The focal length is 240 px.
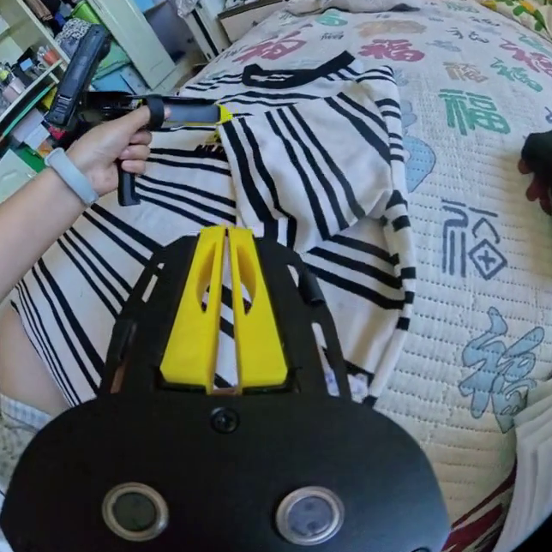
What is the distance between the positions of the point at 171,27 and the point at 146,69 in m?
0.693

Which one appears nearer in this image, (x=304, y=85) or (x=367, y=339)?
(x=367, y=339)

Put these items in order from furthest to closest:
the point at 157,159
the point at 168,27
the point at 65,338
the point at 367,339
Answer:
the point at 168,27
the point at 157,159
the point at 65,338
the point at 367,339

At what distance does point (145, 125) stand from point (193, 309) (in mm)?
215

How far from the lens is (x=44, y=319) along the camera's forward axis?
0.244 meters

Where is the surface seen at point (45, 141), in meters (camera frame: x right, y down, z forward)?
(-1.801, -1.004, 1.103)

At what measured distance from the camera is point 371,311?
0.569 ft

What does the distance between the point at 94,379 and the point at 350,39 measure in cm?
72.2

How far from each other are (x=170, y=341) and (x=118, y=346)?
1.6 cm

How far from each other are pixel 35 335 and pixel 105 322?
18.7 centimetres

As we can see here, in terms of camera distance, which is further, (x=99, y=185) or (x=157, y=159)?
(x=157, y=159)

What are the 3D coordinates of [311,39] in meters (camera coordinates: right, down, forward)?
(0.116, -0.530, 0.387)

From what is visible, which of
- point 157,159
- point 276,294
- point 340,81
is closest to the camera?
point 276,294

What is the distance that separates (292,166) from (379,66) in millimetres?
270

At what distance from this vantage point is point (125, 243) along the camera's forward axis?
0.269 metres

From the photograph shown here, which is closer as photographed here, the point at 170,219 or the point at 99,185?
the point at 99,185

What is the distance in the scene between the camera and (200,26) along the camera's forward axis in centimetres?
103.7

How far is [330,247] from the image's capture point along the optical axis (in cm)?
20.0

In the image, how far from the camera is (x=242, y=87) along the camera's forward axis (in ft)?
1.111

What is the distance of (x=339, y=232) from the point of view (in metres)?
0.202

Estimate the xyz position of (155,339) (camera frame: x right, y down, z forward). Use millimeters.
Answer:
(-35, 20, 66)

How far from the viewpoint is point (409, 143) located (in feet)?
0.700

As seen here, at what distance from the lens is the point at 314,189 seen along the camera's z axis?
0.695 ft
